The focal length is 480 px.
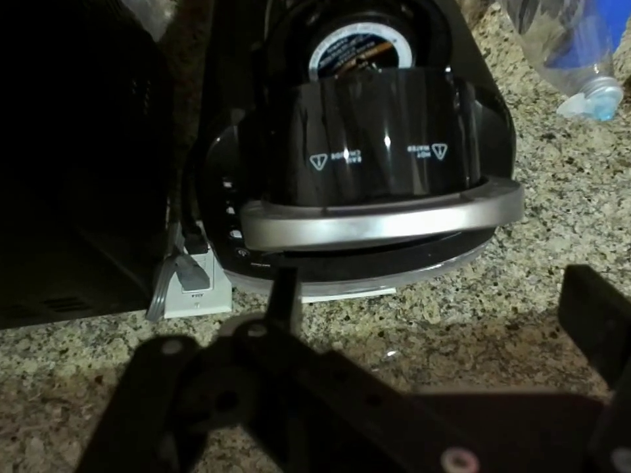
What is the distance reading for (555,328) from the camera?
49.1cm

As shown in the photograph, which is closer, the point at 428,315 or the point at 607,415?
the point at 607,415

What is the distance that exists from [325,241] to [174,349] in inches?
3.63

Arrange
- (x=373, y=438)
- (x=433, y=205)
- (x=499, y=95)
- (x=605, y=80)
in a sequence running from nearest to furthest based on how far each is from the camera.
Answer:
(x=373, y=438) < (x=433, y=205) < (x=499, y=95) < (x=605, y=80)

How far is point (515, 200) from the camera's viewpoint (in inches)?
7.80

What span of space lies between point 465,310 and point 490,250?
8.2 centimetres

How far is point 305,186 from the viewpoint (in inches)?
8.04

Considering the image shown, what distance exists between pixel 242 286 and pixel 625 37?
577 mm

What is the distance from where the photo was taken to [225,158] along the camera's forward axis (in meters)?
0.280

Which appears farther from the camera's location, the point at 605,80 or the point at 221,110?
the point at 605,80

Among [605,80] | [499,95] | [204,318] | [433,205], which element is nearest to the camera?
[433,205]

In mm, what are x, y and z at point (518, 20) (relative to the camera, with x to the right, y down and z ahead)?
(180, -192, 417)

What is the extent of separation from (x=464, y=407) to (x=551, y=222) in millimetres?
528

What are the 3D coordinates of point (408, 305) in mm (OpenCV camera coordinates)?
(98, 73, 503)

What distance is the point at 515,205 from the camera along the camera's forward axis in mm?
198

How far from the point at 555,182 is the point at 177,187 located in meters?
0.448

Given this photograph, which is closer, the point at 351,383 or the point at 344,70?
the point at 351,383

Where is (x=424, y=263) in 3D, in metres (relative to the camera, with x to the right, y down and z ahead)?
(0.079, 0.020, 0.344)

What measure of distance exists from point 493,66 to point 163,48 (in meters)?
0.405

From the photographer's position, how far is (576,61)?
35.4 centimetres

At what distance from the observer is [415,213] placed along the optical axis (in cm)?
18.3

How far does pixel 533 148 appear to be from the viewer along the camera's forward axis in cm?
60.8

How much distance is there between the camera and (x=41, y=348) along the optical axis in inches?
19.65
